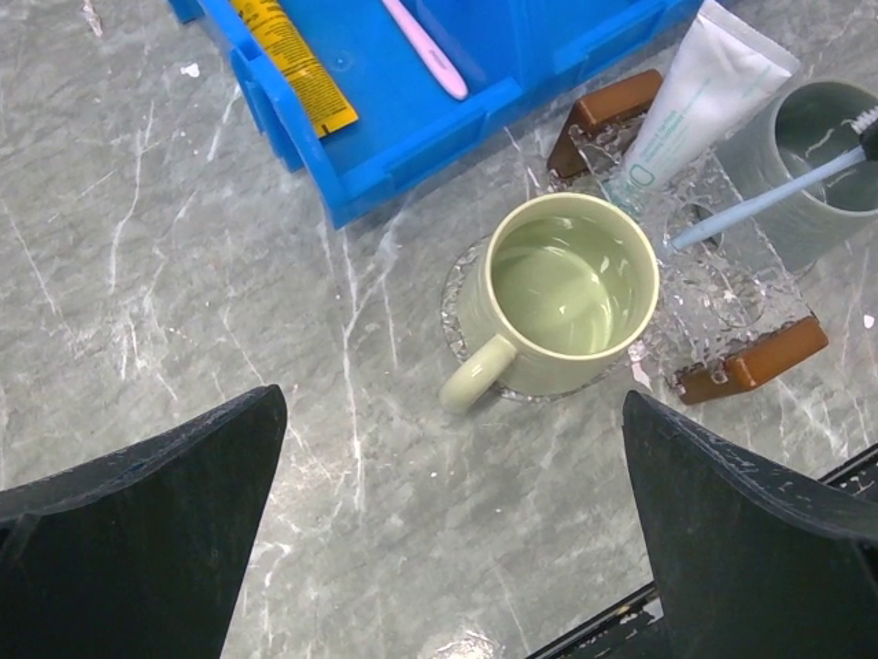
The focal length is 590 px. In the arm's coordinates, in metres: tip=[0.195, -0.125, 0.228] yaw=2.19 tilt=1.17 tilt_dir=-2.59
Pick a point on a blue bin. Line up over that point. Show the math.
Blue bin: pixel (445, 144)
Spot straight below the gripper: (416, 459)
Offset right in the picture ~ 0.009 m
Offset up in the picture ~ 0.183 m
Picture right, in the arm's axes = (cos(yaw), sin(yaw)) = (cos(2.19), sin(2.19)) = (-0.580, 0.814)
Picture up, in the arm's axes = (-sin(yaw), cos(yaw)) = (-0.814, -0.580)
Move = offset right * picture right + offset up * picture up = 0.009 * (-0.580, 0.814) + 0.183 * (-0.814, -0.580) = (-0.154, -0.099) m
Goal = tip + move = (0.195, -0.125) + (-0.154, -0.099) = (0.041, -0.224) m
Length of the move = sqrt((-0.154)**2 + (-0.099)**2) = 0.183 m
Lined up before moving (within 0.02 m)? 0.183 >= 0.02, so no
